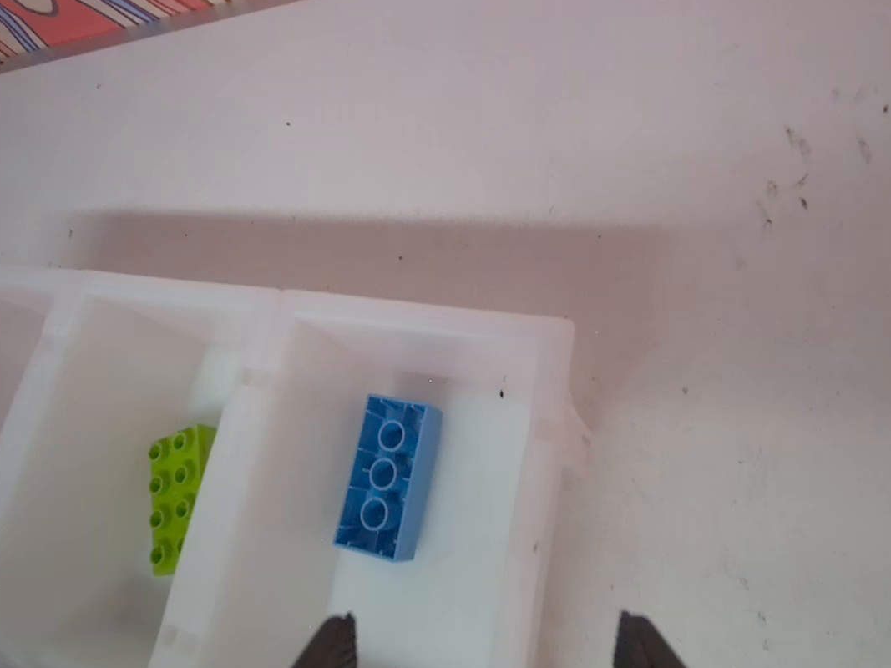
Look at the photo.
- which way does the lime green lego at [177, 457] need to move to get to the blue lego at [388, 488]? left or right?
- right
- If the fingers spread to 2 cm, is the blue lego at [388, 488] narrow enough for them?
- no
